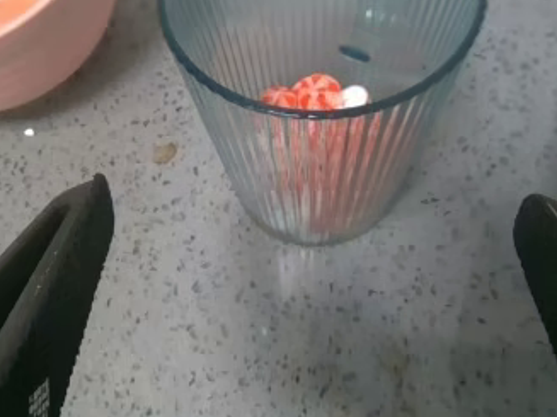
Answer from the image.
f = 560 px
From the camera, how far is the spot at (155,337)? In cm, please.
About 21.5 cm
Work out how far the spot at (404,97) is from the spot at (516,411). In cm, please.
About 13.3 cm
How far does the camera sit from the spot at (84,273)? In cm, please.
About 10.4 cm
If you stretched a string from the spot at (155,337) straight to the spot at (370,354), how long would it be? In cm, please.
About 8.3 cm
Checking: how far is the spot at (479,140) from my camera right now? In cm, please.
About 24.3 cm
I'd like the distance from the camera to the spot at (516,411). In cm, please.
About 19.8 cm
